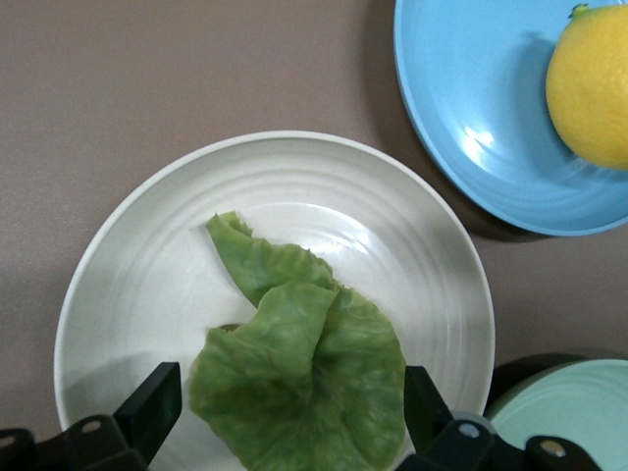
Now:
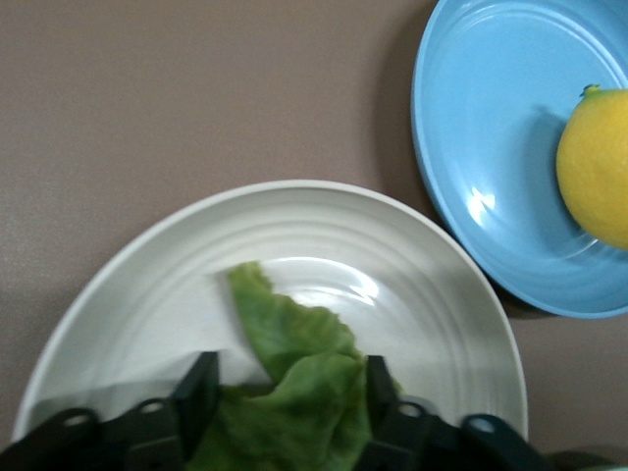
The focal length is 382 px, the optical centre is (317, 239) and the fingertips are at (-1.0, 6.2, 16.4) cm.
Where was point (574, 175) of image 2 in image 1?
[561, 99]
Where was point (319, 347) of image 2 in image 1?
[295, 280]
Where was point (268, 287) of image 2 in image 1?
[248, 232]
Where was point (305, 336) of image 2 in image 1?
[281, 270]
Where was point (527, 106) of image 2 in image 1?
[516, 34]
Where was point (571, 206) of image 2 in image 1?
[560, 131]
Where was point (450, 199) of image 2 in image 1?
[439, 136]
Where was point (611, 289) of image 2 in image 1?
[604, 208]
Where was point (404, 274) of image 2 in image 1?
[383, 215]
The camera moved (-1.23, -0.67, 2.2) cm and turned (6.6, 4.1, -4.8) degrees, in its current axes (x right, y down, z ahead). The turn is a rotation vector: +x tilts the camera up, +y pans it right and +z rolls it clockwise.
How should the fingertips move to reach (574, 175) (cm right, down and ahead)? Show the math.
Match in image 1: (561, 99)
Lens distortion: small
Without the rotation = (561, 99) rotated by (-6.6, -4.1, 4.8) degrees = (526, 170)
Shift in x = 526 - 574 = -48 px
Pixels from centre = 526 - 317 = 209 px
Depth = (focal length × move right - pixels from centre × move ahead) / shift = (382 × (-1.23) - 209 × 2.2) / (-48) = (-469.86 - 459.8) / (-48) = -929.66 / (-48) = 19.4 cm
Right of the camera ≈ 13.2 cm
Down from the camera ≈ -3.3 cm
From the fingertips = (right, down, depth) - fingertips = (13.2, -3.3, 19.4) - (-1.0, 6.2, 16.4) = (14.2, -9.5, 3.0) cm
Would the fingertips close on that exact spot? no
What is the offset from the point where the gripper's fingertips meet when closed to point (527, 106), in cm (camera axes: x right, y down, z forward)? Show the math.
Match in image 1: (516, 34)
Lens distortion: small
Without the rotation = (516, 34) rotated by (-6.6, -4.1, 4.8) degrees = (487, 108)
Shift in x = 487 - 527 = -40 px
Pixels from centre = 487 - 317 = 170 px
Depth = (focal length × move right - pixels from centre × move ahead) / shift = (382 × (-1.23) - 170 × 2.2) / (-40) = (-469.86 - 374) / (-40) = -843.86 / (-40) = 21.1 cm
Right of the camera ≈ 11.8 cm
Down from the camera ≈ -7.5 cm
From the fingertips = (right, down, depth) - fingertips = (11.8, -7.5, 21.1) - (-1.0, 6.2, 16.4) = (12.8, -13.7, 4.7) cm
Would the fingertips close on that exact spot? no
